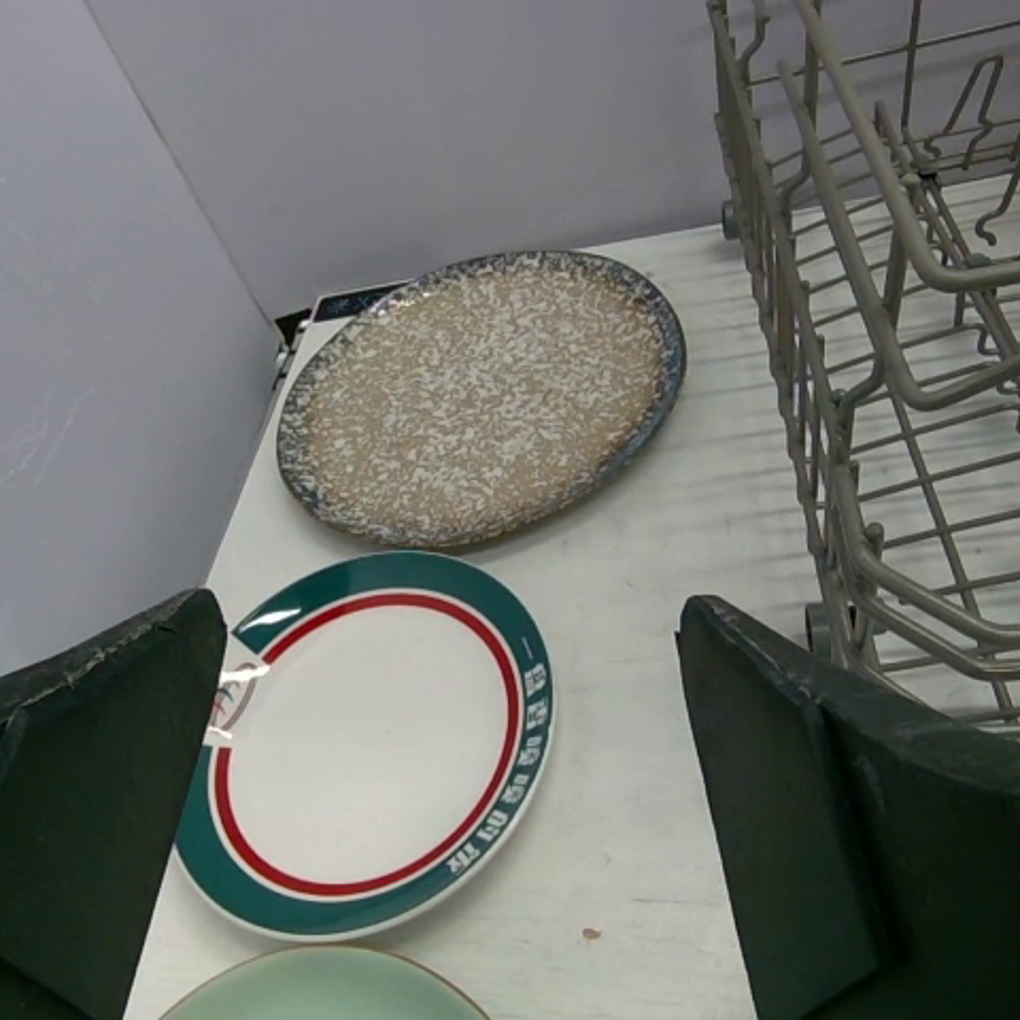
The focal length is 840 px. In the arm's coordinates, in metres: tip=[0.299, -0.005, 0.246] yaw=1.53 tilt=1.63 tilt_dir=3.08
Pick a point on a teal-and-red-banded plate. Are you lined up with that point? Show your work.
Teal-and-red-banded plate: pixel (368, 770)
Going straight down, the gripper lands at: (621, 972)
Gap right in the image ≈ -0.109 m
Gap up in the image ≈ 0.093 m
Image right, in the arm's axes = (cos(yaw), sin(yaw)) = (cos(1.53), sin(1.53)) = (0.041, 0.999)
Image up, in the arm's axes = (-sin(yaw), cos(yaw)) = (-0.999, 0.041)
Move = gap right * image right + gap up * image up = -0.109 * (0.041, 0.999) + 0.093 * (-0.999, 0.041) = (-0.097, -0.105) m
Target = tip + move = (0.299, -0.005) + (-0.097, -0.105) = (0.202, -0.110) m
Distance to move = sqrt((-0.097)^2 + (-0.105)^2) = 0.143 m
Lined up (within 0.02 m)? 0.143 >= 0.02, so no
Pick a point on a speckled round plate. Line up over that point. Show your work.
Speckled round plate: pixel (485, 394)
Going straight down, the gripper lands at: (621, 972)
Gap right in the image ≈ -0.049 m
Gap up in the image ≈ 0.345 m
Image right, in the arm's axes = (cos(yaw), sin(yaw)) = (cos(1.53), sin(1.53)) = (0.041, 0.999)
Image up, in the arm's axes = (-sin(yaw), cos(yaw)) = (-0.999, 0.041)
Move = gap right * image right + gap up * image up = -0.049 * (0.041, 0.999) + 0.345 * (-0.999, 0.041) = (-0.347, -0.035) m
Target = tip + move = (0.299, -0.005) + (-0.347, -0.035) = (-0.048, -0.040) m
Distance to move = sqrt((-0.347)^2 + (-0.035)^2) = 0.349 m
Lined up before moving (within 0.02 m)? 0.349 >= 0.02, so no
